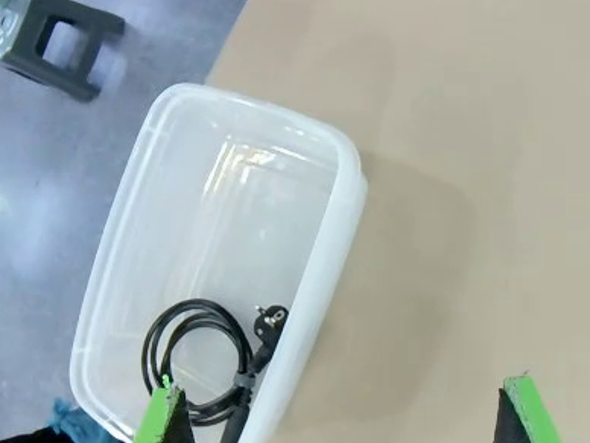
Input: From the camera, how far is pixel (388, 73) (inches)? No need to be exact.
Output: 21 in.
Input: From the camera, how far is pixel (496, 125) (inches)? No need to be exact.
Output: 19 in.
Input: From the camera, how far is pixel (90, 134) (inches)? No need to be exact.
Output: 75 in.
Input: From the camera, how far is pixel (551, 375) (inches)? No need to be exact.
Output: 17 in.
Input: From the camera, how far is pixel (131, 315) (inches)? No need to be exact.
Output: 22 in.
